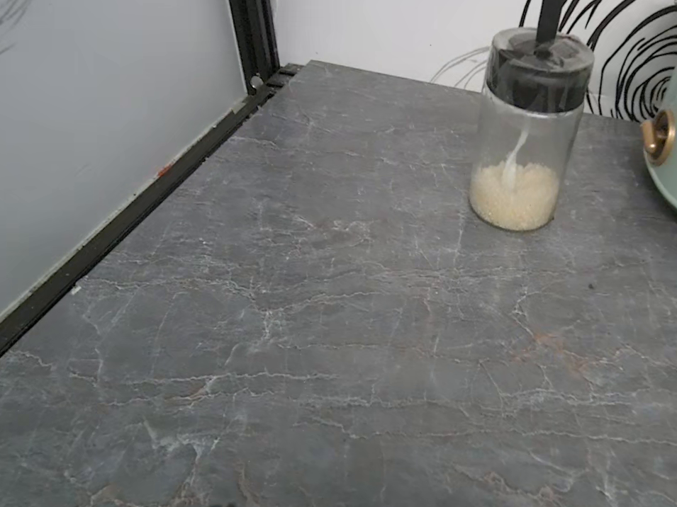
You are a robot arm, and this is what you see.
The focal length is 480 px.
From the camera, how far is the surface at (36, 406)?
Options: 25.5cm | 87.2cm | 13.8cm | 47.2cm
25.5cm
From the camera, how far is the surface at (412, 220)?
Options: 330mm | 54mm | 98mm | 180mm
330mm
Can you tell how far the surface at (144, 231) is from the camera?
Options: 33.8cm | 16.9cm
33.8cm
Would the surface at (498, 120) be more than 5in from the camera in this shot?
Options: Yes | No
Yes
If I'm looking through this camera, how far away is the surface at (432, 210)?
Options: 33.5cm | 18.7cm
33.5cm
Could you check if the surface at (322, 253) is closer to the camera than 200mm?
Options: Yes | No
No
